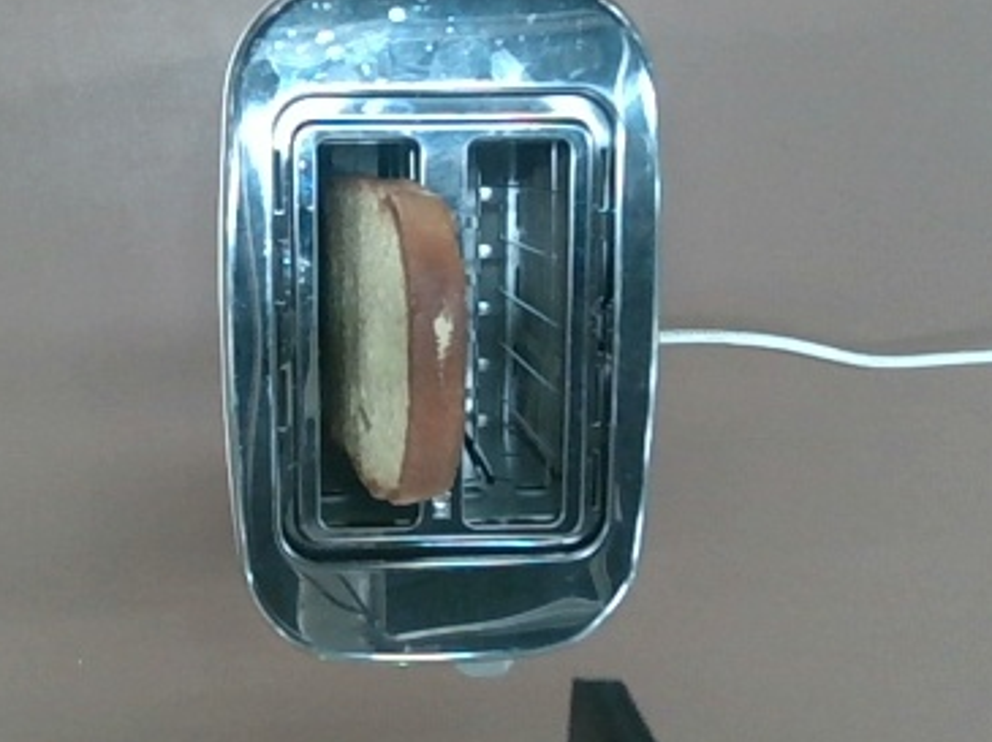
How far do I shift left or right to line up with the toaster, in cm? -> 11.1cm to the right.
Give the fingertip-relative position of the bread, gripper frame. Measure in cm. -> 2.8cm to the right, 3.3cm up, 17.5cm forward.
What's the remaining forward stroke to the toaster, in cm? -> 21.3cm.
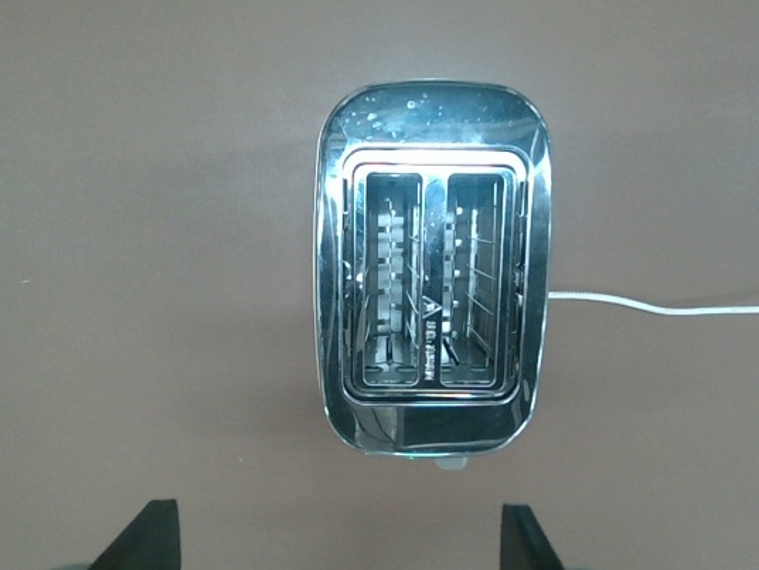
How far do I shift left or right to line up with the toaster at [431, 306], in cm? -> 4.5cm to the right.
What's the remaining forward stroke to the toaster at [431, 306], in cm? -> 20.5cm.
